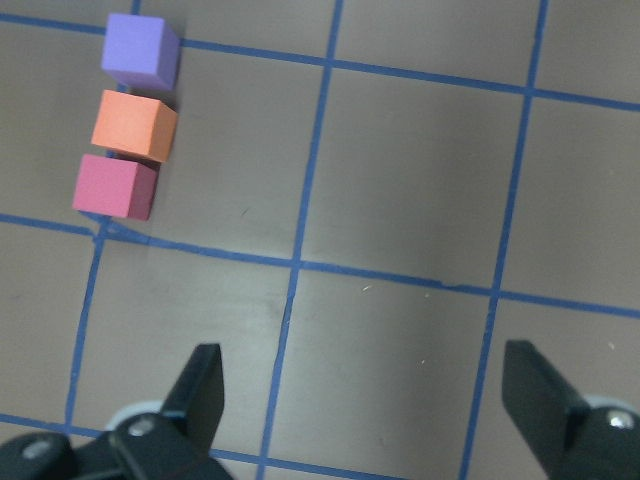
distance camera point column 266, row 140
Answer in cm. 55.2 cm
depth of point column 239, row 205
Answer in cm. 55.3 cm
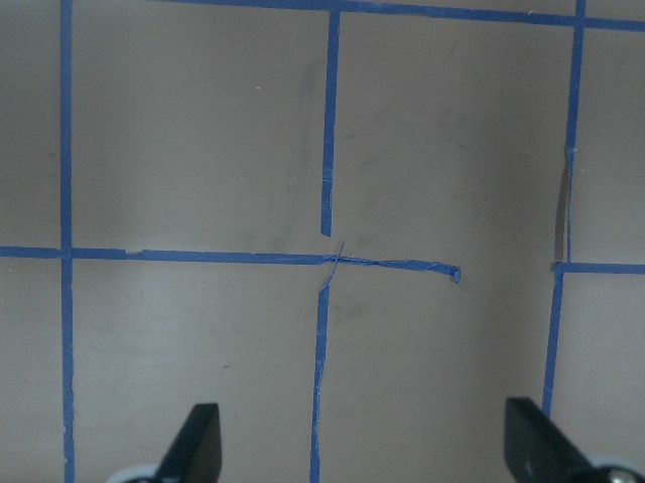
distance camera point column 599, row 455
Answer in cm. 50.2 cm
depth of point column 414, row 179
Answer in cm. 45.9 cm
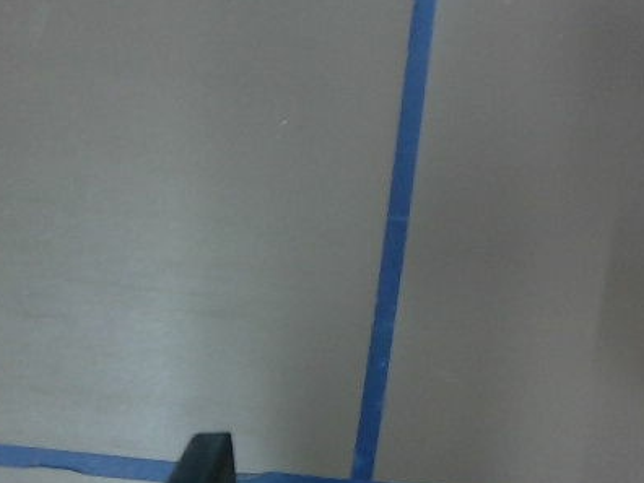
distance camera point column 300, row 277
Answer in cm. 34.3 cm
depth of point column 326, row 17
Answer in cm. 33.5 cm
